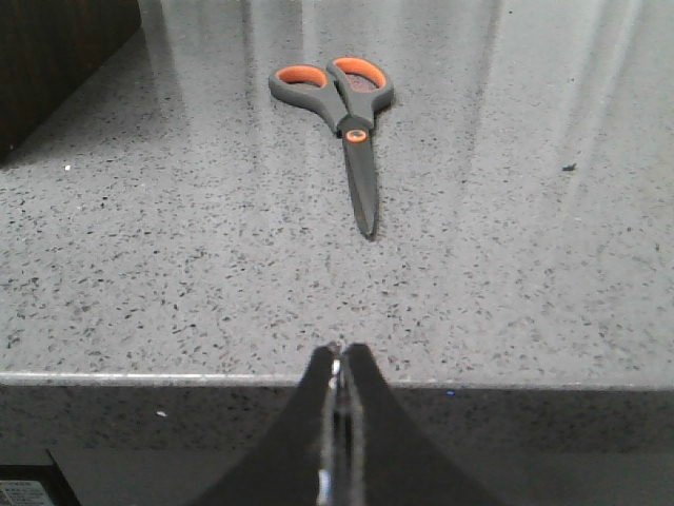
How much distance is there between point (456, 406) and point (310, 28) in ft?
1.297

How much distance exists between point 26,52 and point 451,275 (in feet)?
0.840

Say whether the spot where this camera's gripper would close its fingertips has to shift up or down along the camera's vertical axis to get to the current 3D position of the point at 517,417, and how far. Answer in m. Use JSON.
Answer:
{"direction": "down", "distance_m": 0.026}

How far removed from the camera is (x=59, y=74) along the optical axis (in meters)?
0.318

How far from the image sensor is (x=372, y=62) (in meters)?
0.403

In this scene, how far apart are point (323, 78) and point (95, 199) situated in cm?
17.1

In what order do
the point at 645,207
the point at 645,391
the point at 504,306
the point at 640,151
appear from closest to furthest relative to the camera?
the point at 645,391 → the point at 504,306 → the point at 645,207 → the point at 640,151

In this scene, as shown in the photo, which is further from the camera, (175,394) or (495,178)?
(495,178)

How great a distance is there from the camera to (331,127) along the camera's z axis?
304 mm

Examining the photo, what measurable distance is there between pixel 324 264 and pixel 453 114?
16.7cm

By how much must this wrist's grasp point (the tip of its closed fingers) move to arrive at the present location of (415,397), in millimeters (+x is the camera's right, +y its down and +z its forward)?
(23, 18, 49)

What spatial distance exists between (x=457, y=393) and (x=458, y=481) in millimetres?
106

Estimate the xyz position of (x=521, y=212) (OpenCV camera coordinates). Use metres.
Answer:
(0.084, -0.014, 0.242)

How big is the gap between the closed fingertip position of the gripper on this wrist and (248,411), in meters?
0.065

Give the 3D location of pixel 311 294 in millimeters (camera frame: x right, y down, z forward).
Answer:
(-11, 20, 196)

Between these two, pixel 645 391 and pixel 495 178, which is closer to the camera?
pixel 645 391

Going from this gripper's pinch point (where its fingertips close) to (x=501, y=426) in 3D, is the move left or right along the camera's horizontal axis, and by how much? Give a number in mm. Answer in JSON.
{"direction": "right", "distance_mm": 53}

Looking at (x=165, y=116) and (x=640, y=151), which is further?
(x=165, y=116)

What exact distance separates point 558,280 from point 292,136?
16.7cm

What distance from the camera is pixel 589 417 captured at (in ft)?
0.555

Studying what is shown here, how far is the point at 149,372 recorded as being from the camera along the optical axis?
16.6 cm

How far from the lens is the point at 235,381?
165mm

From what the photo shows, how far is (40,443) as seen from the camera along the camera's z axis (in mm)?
178

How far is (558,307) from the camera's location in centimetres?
19.3

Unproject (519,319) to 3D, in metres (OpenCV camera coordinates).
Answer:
(0.064, 0.028, 0.187)

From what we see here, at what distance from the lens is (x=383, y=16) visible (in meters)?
0.507

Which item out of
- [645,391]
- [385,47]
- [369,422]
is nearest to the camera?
[369,422]
